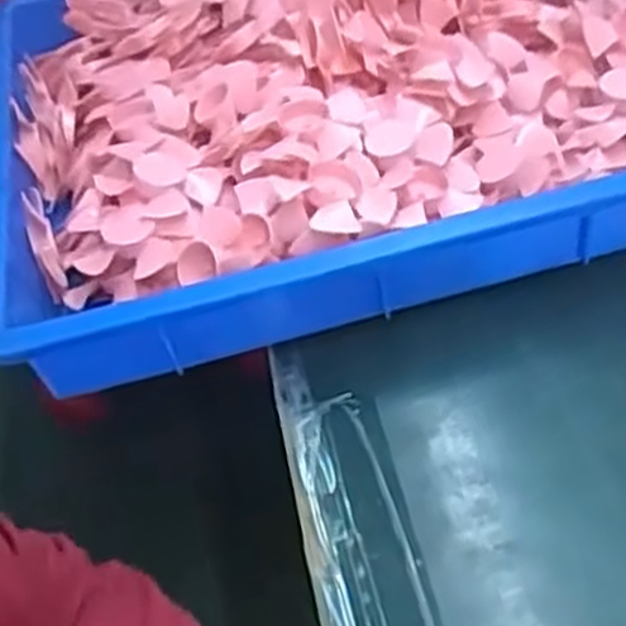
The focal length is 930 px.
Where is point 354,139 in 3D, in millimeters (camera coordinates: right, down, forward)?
(25, -104, 557)

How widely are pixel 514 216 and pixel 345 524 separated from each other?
0.617 feet

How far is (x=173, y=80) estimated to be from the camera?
65.6 centimetres

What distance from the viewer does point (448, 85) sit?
0.580 m

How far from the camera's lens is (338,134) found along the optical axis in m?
0.557

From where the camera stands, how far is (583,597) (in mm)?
433

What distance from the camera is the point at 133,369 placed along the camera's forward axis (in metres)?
0.543

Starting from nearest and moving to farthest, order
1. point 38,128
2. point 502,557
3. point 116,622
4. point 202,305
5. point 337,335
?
point 116,622
point 502,557
point 202,305
point 337,335
point 38,128

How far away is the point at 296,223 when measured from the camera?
1.729 ft

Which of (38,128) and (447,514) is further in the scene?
(38,128)

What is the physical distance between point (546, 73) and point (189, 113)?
24.1 centimetres

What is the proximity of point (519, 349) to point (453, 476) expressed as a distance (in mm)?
86

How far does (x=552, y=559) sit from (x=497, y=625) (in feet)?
0.140

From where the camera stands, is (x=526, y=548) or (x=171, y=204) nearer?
(x=526, y=548)

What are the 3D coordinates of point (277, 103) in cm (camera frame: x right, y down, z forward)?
(-2.2, -13.4, 59.3)

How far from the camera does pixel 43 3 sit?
2.443 ft

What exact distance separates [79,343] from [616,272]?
0.313 metres

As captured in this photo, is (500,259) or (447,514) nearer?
(447,514)

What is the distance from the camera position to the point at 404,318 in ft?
1.825

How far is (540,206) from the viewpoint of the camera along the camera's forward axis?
1.655ft

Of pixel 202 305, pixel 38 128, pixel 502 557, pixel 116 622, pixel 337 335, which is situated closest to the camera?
pixel 116 622

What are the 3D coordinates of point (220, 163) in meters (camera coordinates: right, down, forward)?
(-0.058, -0.096, 0.601)

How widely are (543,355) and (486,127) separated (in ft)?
0.564
